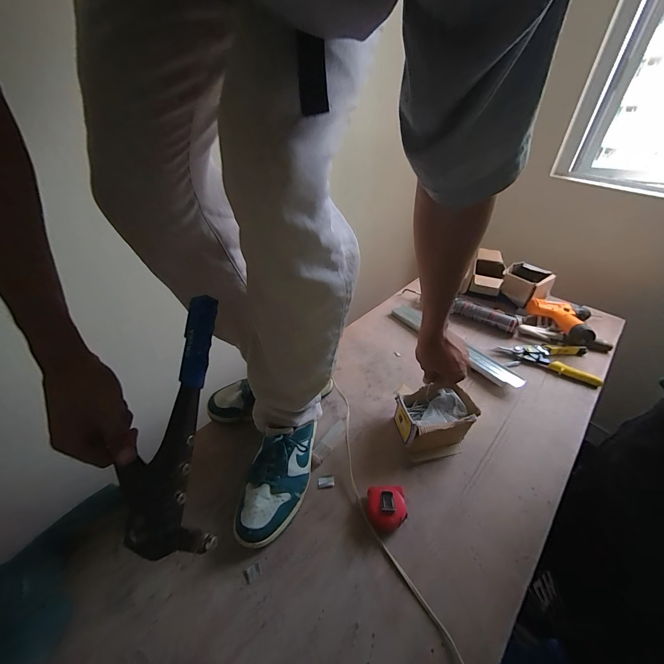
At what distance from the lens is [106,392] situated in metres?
0.334

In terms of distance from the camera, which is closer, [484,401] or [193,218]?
[193,218]

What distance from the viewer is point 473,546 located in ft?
1.672

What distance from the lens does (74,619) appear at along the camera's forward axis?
427 mm

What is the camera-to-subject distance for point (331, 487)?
23.00 inches

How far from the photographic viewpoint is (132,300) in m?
0.417

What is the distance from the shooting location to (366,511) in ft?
1.778

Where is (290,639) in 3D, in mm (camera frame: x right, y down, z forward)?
(-56, 411, 421)

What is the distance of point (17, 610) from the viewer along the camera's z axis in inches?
16.36

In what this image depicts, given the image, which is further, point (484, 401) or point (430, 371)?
point (484, 401)

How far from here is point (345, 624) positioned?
0.434 meters

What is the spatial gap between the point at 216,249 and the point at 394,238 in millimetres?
1026

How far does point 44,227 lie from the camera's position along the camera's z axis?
0.310 m

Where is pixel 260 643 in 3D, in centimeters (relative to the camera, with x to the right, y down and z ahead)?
(-9.5, 41.5, 42.1)

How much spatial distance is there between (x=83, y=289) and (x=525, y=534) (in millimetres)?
731

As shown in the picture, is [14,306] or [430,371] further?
[430,371]

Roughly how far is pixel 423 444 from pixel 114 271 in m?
0.579

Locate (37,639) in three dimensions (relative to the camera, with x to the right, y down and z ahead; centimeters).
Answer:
(-37.6, 39.3, 40.3)

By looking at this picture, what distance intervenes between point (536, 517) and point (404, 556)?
24.2 cm

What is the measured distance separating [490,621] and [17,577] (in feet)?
2.168

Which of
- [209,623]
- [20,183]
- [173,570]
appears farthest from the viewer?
[173,570]

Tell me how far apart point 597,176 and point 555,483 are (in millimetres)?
1159

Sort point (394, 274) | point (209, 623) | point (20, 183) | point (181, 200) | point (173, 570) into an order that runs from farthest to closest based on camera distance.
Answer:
point (394, 274)
point (173, 570)
point (209, 623)
point (181, 200)
point (20, 183)
